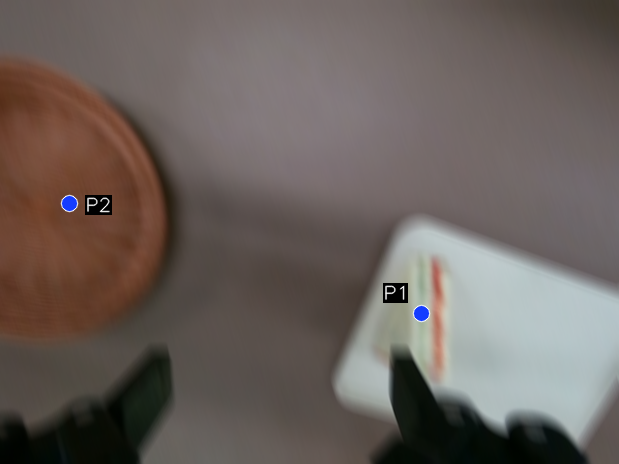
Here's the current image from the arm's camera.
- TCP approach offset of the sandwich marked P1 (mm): 247
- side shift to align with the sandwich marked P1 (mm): right: 136
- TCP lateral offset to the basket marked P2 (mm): left: 263
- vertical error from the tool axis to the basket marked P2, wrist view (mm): up: 46
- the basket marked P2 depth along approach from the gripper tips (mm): 274
